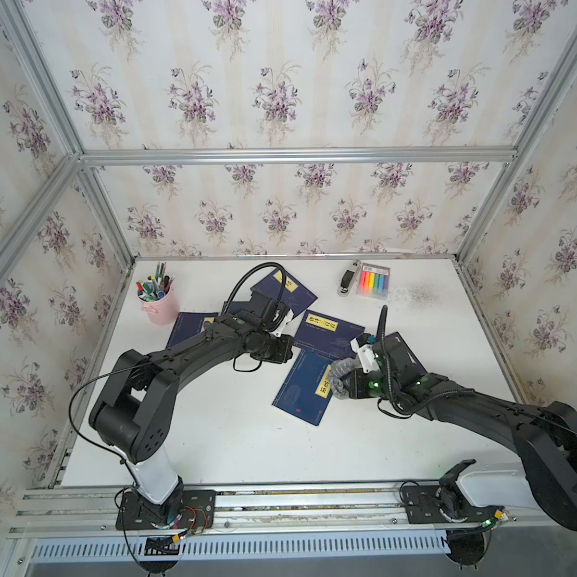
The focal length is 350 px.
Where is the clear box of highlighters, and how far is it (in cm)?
(373, 281), 115.9 cm
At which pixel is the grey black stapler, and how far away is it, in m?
(347, 282), 1.099 m
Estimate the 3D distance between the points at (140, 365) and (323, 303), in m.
0.691
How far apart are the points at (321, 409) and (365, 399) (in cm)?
14.3
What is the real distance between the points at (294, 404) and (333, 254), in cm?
60.5
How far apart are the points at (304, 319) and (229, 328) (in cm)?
44.1
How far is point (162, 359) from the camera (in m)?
0.507
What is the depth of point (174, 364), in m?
0.516
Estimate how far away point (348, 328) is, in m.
1.039
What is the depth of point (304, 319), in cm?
106.0
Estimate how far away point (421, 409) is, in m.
0.643
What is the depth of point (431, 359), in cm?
97.9
